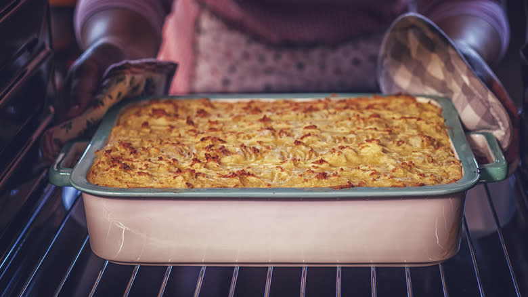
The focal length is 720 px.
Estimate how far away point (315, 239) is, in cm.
55.9
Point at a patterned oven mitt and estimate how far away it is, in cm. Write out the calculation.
Pixel: (448, 78)
Opposite edges: (387, 30), (517, 135)
Apparent span = sqrt((517 - 387)^2 + (135 - 30)^2) = 167 px
Real span: about 16.6 cm
Distance = focal length * real span / apparent span = 720 * 16.6 / 167 = 71.6 cm
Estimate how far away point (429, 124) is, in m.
0.668
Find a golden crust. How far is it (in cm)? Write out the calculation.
Pixel: (277, 144)
Opposite edges: (98, 152), (450, 144)
Apparent span = sqrt((450 - 98)^2 + (152 - 144)^2) = 352 px
Real span: about 31.4 cm
Distance = focal length * real span / apparent span = 720 * 31.4 / 352 = 64.2 cm
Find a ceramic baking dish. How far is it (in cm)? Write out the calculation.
Pixel: (279, 215)
Opposite edges: (86, 219), (503, 178)
Apparent span = sqrt((503 - 86)^2 + (219 - 178)^2) = 419 px
Real span: about 32.5 cm
Distance = focal length * real span / apparent span = 720 * 32.5 / 419 = 55.8 cm
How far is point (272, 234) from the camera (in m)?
0.560
